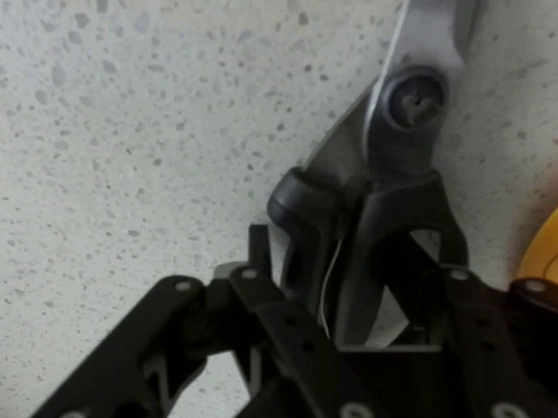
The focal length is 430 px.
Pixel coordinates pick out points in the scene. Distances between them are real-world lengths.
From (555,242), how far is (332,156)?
89mm

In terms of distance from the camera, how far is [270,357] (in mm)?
93

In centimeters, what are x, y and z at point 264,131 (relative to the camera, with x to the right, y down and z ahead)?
(-0.5, -2.6, 14.5)

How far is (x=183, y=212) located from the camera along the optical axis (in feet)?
0.534

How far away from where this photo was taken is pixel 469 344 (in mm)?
93

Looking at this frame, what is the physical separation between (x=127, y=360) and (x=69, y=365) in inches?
6.15

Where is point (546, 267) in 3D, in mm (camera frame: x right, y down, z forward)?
(101, 22, 170)

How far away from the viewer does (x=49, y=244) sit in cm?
17.0

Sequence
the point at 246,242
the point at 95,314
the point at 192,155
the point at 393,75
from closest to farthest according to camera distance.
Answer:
the point at 393,75
the point at 192,155
the point at 246,242
the point at 95,314

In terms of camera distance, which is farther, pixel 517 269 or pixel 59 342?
pixel 59 342

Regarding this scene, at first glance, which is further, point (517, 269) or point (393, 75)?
point (517, 269)

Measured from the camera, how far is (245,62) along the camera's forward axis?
0.132m

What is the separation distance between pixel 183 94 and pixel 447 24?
0.264 feet

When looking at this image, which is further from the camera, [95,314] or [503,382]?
[95,314]

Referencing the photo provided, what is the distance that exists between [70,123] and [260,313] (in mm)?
95

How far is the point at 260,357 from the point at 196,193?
2.97 inches

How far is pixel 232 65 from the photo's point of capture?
0.132 meters

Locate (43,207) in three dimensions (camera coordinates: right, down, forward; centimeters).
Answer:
(-9.2, -0.1, 15.9)

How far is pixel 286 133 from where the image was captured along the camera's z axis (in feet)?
0.478

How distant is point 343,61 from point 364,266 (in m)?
0.070

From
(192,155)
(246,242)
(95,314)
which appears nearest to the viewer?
(192,155)

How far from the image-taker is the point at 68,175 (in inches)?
5.97

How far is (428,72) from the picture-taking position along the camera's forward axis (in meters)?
0.127
